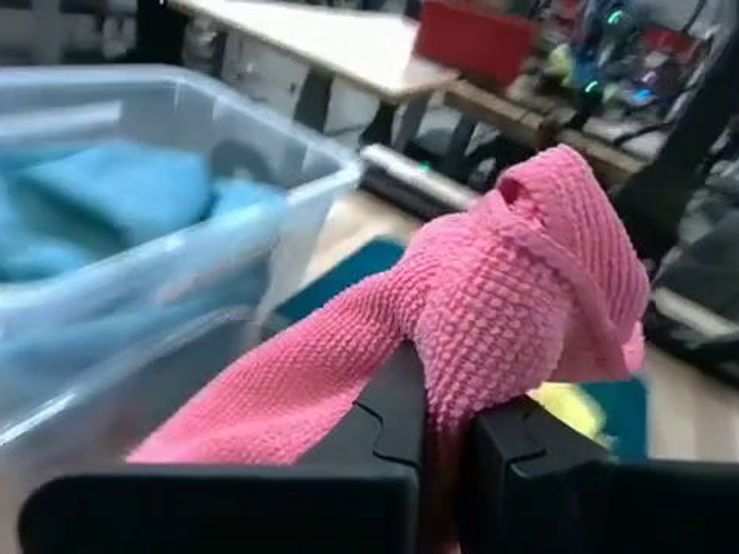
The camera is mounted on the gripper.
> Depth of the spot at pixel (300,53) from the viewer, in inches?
56.8 inches
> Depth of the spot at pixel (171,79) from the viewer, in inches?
15.0 inches
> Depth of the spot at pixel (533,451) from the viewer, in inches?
2.4 inches
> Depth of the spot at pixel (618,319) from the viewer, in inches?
3.7 inches
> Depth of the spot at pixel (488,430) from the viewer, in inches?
2.6 inches
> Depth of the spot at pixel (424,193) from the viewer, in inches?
28.9 inches
